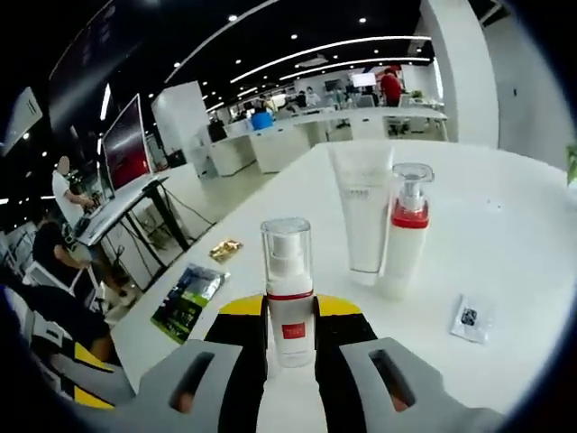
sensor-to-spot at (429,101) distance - 3050 mm.
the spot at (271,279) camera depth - 103 mm.
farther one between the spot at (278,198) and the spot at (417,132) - The spot at (417,132).
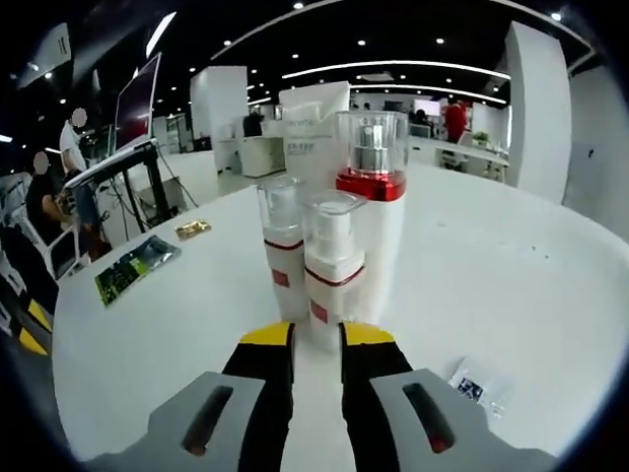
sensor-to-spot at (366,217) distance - 111 mm.
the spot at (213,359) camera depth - 141 mm.
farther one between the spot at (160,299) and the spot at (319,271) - The spot at (160,299).
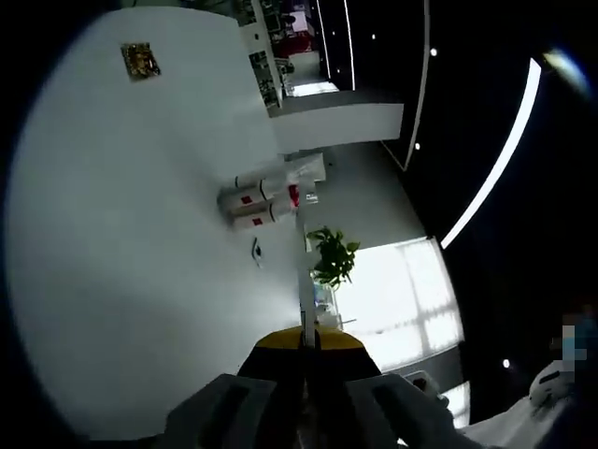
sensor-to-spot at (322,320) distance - 994 mm.
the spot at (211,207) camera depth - 268 mm.
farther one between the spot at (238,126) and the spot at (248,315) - The spot at (238,126).
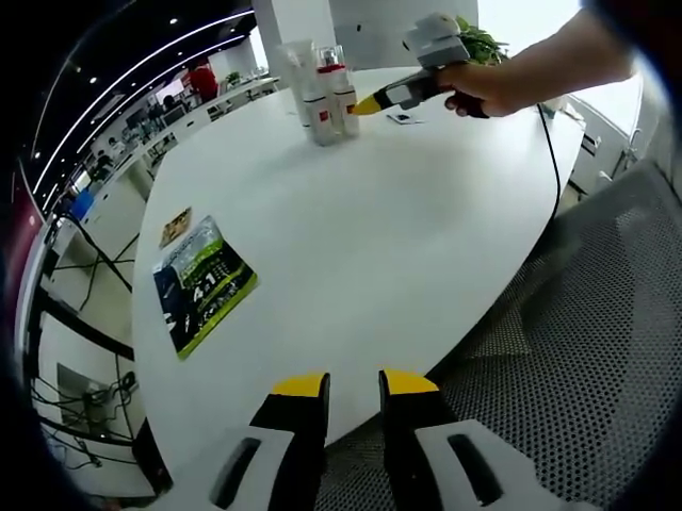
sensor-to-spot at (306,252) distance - 200 mm.
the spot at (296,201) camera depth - 244 mm.
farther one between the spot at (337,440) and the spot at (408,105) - The spot at (408,105).
